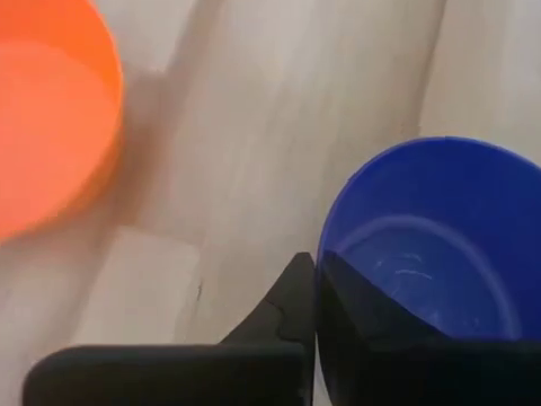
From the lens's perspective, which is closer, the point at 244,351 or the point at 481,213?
the point at 244,351

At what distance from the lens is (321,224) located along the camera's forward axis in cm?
18.7

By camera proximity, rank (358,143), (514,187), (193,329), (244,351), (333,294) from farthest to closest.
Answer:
(358,143)
(193,329)
(514,187)
(333,294)
(244,351)

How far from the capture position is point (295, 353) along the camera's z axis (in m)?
0.035

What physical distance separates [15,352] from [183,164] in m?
0.112

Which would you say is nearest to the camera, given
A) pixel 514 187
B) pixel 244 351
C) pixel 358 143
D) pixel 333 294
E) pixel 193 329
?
pixel 244 351

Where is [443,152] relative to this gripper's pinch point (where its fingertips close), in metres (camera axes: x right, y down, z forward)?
(0.048, -0.037, 0.020)

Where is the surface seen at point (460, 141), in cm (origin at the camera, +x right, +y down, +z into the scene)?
(6.6, -2.1, 12.5)

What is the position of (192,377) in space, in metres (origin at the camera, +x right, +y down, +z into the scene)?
(-0.008, 0.017, 0.035)

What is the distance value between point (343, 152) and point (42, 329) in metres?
0.167

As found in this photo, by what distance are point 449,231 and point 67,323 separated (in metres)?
0.172

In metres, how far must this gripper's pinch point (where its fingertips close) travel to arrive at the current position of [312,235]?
0.078

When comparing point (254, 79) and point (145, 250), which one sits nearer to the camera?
point (145, 250)

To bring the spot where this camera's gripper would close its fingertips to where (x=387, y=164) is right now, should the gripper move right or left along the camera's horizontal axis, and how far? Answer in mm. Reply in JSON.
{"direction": "right", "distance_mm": 26}

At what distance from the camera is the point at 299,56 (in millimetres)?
205

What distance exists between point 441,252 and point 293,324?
107mm

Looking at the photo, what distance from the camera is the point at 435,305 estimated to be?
0.472ft

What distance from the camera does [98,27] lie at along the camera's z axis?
0.156 metres

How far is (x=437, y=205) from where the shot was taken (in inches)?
5.62

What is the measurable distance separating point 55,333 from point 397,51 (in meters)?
0.230

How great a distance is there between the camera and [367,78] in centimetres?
20.7

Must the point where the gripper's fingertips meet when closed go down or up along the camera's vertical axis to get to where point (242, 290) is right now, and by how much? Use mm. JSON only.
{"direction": "down", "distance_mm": 23}

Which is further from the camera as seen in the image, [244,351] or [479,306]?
[479,306]

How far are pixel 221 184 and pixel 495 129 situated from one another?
0.528 feet

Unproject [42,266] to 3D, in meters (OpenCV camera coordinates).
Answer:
(-0.105, 0.029, 0.171)

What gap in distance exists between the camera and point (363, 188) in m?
0.126

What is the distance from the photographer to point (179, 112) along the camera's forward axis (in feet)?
0.629
